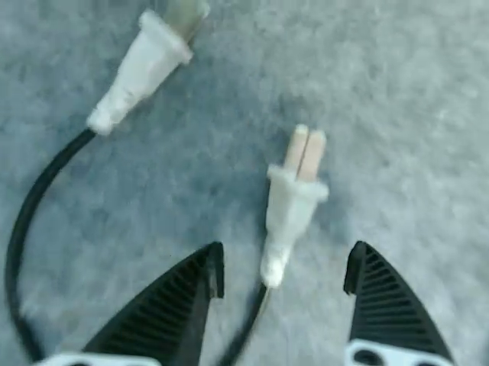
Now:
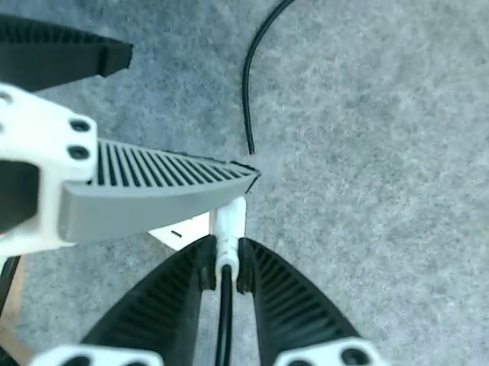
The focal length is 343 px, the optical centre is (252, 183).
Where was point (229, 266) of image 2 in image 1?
moved
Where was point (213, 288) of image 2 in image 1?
on the gripper
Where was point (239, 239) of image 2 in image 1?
on the gripper
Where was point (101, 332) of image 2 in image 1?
on the gripper
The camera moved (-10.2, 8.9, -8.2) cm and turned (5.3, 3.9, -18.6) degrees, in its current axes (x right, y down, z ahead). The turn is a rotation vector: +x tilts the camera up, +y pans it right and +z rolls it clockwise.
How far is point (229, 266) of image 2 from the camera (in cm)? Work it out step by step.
Same point in image 1: it moved, so can't triangulate
Depth ≈ 12.0 cm
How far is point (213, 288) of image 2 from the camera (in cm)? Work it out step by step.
Same point in image 1: it moves with the camera, so can't triangulate
Depth ≈ 11.8 cm
